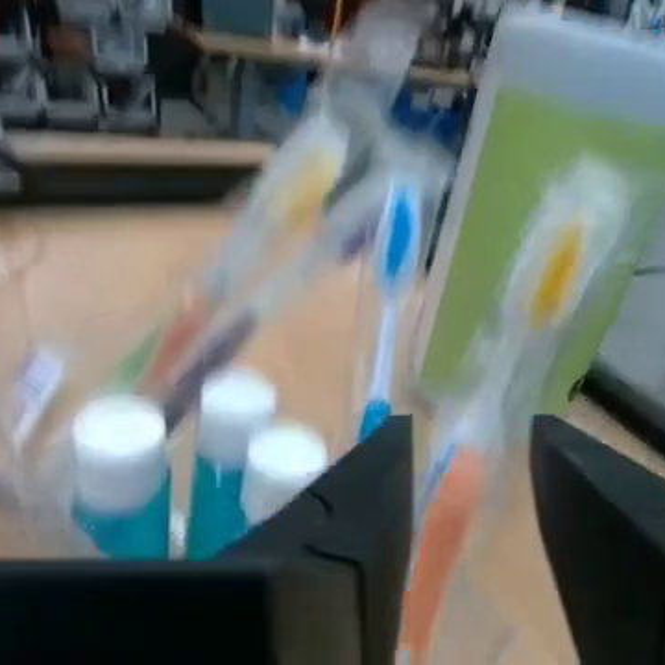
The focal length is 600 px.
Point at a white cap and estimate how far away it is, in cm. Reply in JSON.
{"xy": [120, 433], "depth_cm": 15.9}
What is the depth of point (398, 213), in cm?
17.4
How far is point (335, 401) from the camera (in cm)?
34.3
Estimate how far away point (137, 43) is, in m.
1.79
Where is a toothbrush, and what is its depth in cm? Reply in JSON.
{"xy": [396, 255], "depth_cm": 17.5}
